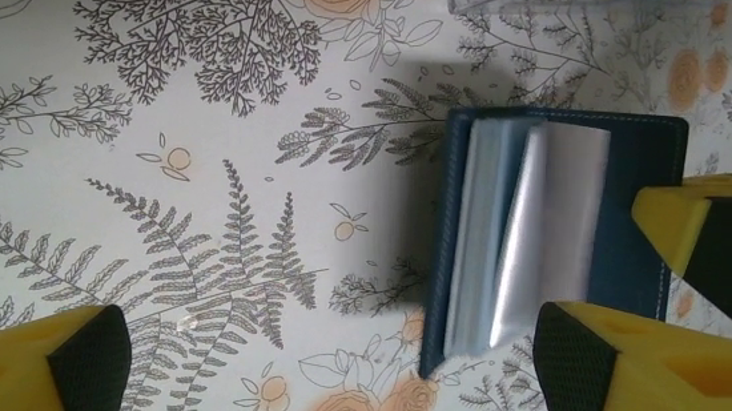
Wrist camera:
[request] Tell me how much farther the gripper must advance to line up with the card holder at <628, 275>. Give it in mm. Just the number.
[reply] 115
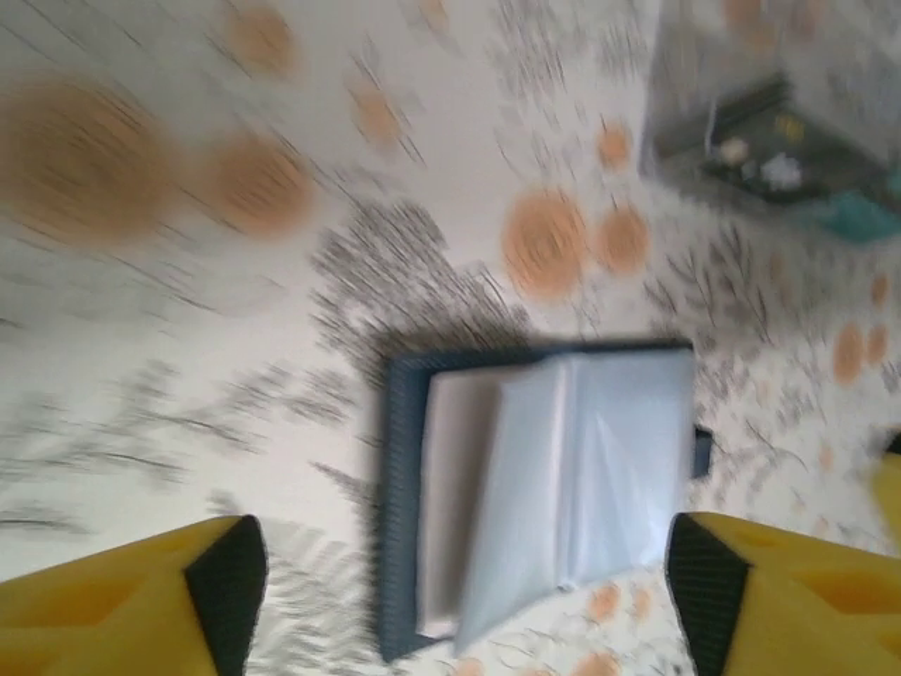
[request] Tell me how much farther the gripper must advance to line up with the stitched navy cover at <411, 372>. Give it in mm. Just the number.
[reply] 83
